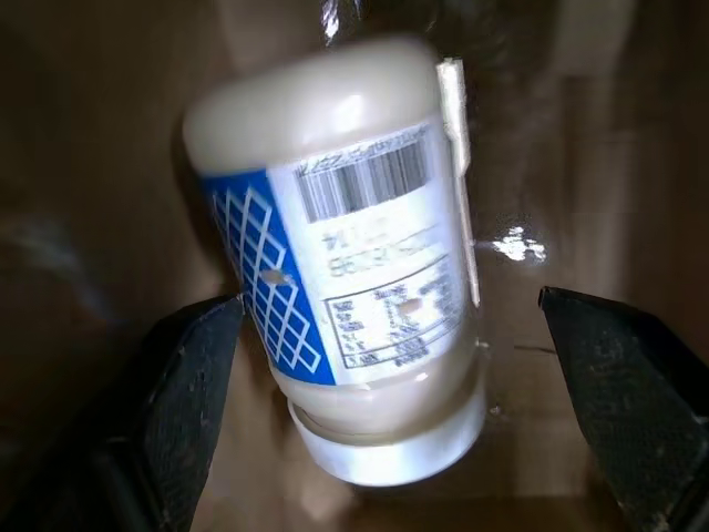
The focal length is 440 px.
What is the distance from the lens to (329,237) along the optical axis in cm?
8.5

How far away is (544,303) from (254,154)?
6.8 cm

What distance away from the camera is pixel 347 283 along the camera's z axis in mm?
89

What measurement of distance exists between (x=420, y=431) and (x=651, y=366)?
0.180ft

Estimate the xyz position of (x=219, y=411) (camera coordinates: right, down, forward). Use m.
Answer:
(-0.026, 0.028, 0.086)

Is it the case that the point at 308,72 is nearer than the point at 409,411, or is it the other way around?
the point at 308,72

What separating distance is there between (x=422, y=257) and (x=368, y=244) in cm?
1.3

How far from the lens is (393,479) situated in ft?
0.352

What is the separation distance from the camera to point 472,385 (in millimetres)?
113

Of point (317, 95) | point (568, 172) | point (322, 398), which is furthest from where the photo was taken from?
point (568, 172)

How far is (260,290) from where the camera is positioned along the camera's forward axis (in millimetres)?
97

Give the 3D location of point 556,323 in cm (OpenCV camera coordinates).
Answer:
(4.5, 1.2, 9.4)

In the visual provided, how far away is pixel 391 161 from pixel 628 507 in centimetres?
7.2

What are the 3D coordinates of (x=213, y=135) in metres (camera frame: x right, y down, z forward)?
(-0.027, -0.026, 0.085)

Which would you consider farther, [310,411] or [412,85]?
[310,411]

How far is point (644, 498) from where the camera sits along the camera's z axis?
0.227 ft

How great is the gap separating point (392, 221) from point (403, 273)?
1.1cm

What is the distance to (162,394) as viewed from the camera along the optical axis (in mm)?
63

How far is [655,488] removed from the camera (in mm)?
67

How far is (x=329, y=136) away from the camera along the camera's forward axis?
0.079 m

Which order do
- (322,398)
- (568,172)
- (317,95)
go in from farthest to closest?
(568,172)
(322,398)
(317,95)
